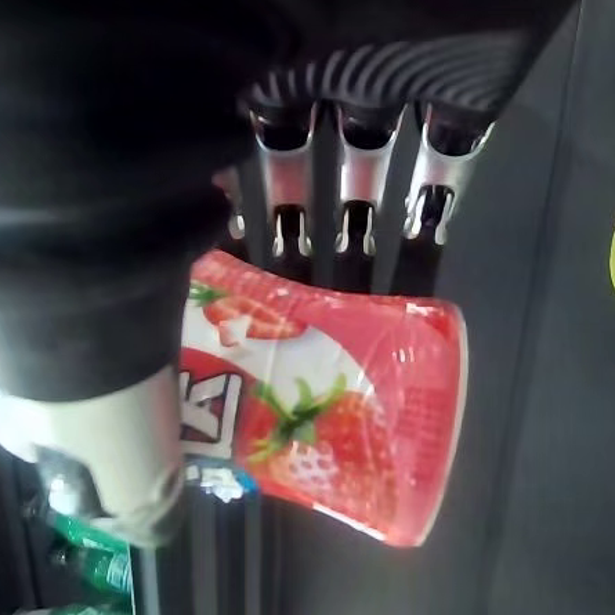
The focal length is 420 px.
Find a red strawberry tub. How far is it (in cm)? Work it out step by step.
Pixel: (325, 394)
Edge pixels: (292, 501), (339, 293)
Apparent span = sqrt((339 - 292)^2 + (501 - 293)^2) = 213 px
Actual span ≈ 4.8 cm
Distance from the camera = focal length * actual span / apparent span = 420 * 4.8 / 213 = 9.5 cm
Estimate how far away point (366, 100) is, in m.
0.080
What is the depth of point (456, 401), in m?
0.089
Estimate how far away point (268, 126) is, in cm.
11.8
